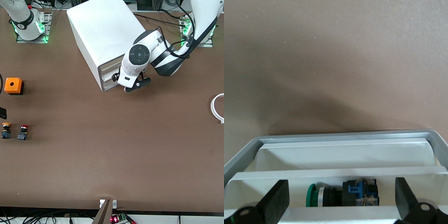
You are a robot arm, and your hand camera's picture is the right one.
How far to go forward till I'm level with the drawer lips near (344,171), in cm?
The drawer lips near (344,171) is 4.2 cm ahead.
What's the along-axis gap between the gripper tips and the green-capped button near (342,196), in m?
Close to 0.016 m.
